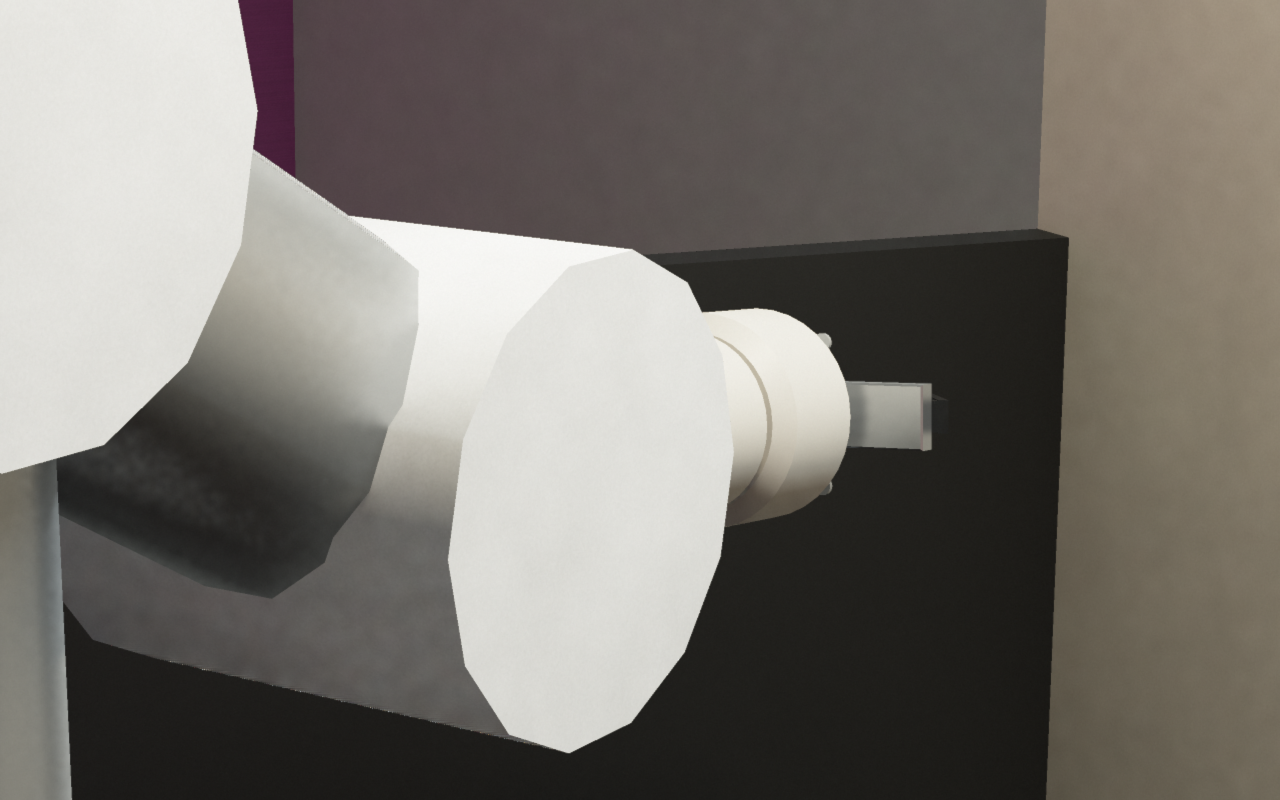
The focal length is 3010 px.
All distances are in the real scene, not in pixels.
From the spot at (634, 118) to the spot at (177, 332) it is 3.65 m.
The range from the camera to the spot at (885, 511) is 1.01 m.
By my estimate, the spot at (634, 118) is 4.16 m from the camera.
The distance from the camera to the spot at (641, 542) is 0.65 m.
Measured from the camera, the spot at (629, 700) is 0.66 m away.
